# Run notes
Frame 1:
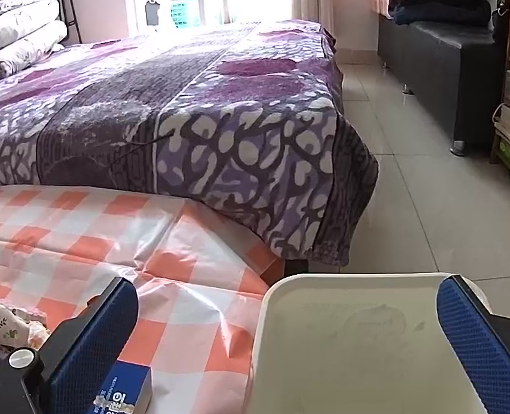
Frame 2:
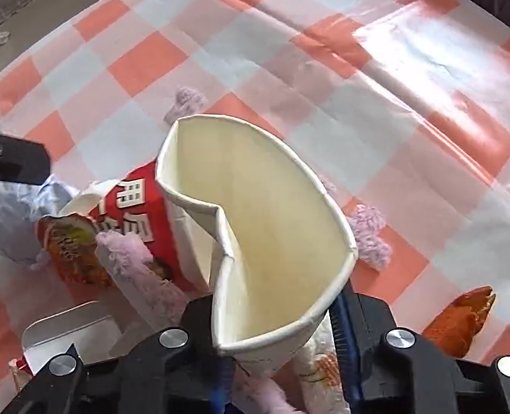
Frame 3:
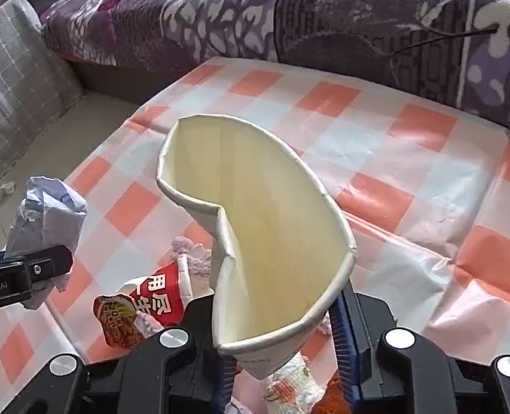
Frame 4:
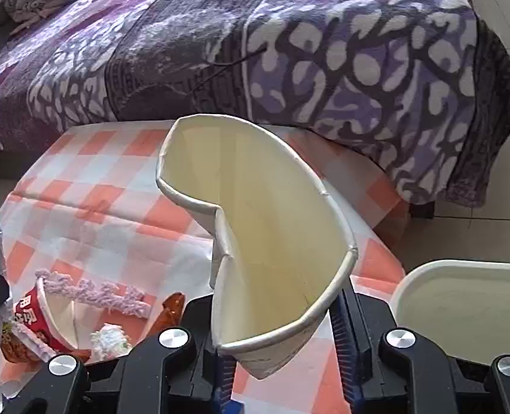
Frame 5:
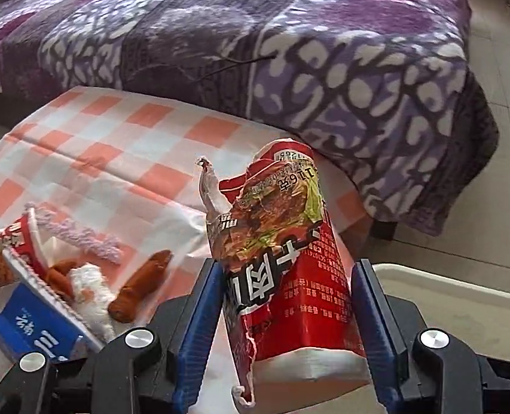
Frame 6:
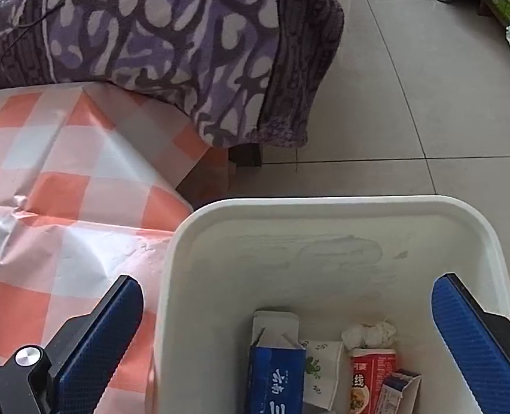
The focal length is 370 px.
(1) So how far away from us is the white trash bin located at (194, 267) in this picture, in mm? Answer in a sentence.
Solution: The depth of the white trash bin located at (194, 267) is 253 millimetres.
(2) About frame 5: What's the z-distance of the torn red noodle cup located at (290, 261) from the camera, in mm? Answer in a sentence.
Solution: The photo places the torn red noodle cup located at (290, 261) at a depth of 110 millimetres.
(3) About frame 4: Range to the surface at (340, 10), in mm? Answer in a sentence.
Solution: Measured from the camera, the surface at (340, 10) is 376 millimetres away.
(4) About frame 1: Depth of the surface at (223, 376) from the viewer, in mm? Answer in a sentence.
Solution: The surface at (223, 376) appears at a camera distance of 267 millimetres.
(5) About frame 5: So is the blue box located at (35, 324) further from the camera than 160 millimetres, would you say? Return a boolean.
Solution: True
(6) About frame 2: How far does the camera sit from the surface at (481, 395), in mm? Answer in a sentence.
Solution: Measured from the camera, the surface at (481, 395) is 62 millimetres away.
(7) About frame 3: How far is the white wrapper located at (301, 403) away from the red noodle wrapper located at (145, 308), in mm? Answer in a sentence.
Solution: The distance from the white wrapper located at (301, 403) to the red noodle wrapper located at (145, 308) is 125 millimetres.
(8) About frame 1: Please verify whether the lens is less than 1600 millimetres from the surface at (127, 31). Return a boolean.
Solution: False
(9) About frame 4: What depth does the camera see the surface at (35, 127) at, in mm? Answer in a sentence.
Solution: The surface at (35, 127) has a depth from the camera of 715 millimetres.
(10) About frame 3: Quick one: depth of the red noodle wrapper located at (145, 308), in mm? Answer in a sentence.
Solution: In camera coordinates, the red noodle wrapper located at (145, 308) has a depth of 251 millimetres.
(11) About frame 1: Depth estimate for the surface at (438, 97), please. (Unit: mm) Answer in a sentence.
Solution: The range from the camera to the surface at (438, 97) is 1149 millimetres.
